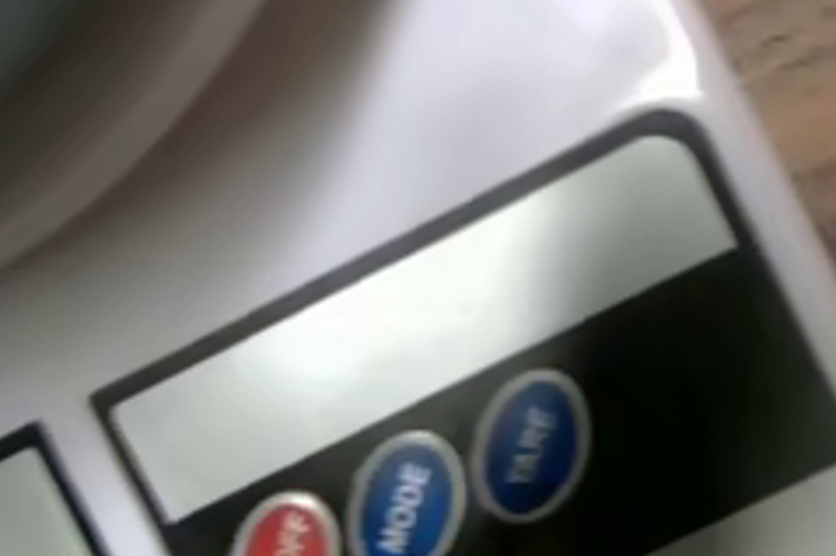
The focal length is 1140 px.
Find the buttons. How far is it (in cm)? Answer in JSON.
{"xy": [407, 505], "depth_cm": 11.4}
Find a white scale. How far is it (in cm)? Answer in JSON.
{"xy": [631, 43], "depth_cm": 11.2}
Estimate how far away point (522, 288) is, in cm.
11.3
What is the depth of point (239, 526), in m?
0.12
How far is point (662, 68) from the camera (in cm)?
11.2
